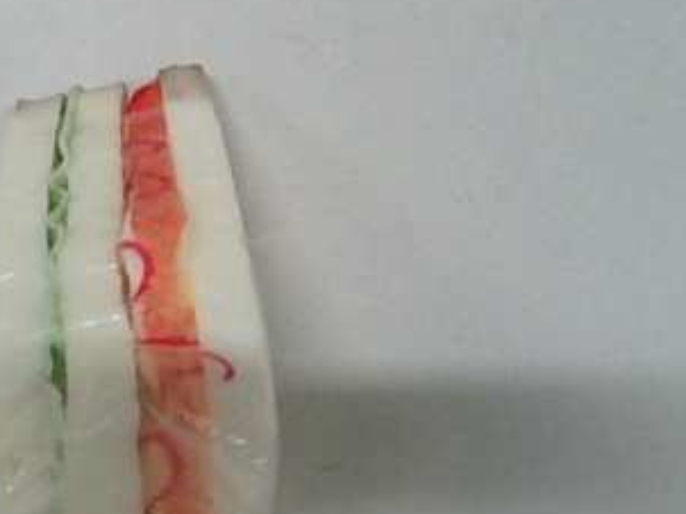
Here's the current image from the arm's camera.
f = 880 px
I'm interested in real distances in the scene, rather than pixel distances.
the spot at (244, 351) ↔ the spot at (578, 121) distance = 112 mm.
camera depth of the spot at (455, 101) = 227 mm.
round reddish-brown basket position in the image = No round reddish-brown basket in this image.
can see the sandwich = 1.
